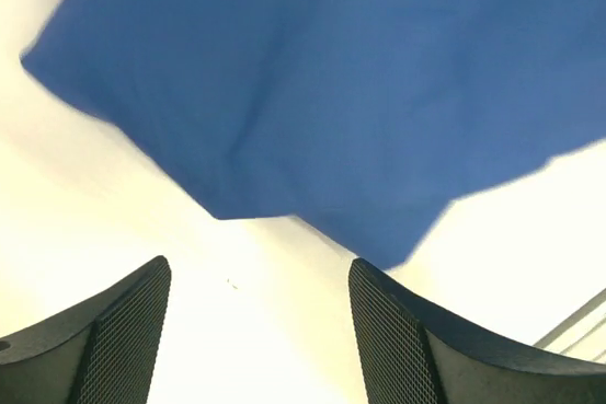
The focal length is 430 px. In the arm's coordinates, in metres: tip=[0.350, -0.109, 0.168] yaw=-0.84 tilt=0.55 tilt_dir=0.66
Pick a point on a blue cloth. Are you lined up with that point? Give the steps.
Blue cloth: at (349, 89)
Going straight down, the gripper lands at: (254, 204)
Gap right in the picture ≈ 0.046 m
Gap up in the picture ≈ 0.059 m
Picture right, in the arm's axes = (cos(yaw), sin(yaw)) = (cos(-0.84), sin(-0.84)) = (0.667, -0.745)
Picture up, in the arm's axes = (-sin(yaw), cos(yaw)) = (0.745, 0.667)
Move = gap right · picture right + gap up · picture up = 0.046 · (0.667, -0.745) + 0.059 · (0.745, 0.667) = (0.075, 0.005) m
Target = tip + move = (0.350, -0.109) + (0.075, 0.005) = (0.425, -0.104) m
Distance to move = √(0.075² + 0.005²) = 0.075 m
Lined up (within 0.02 m)? 0.075 ≥ 0.02, so no
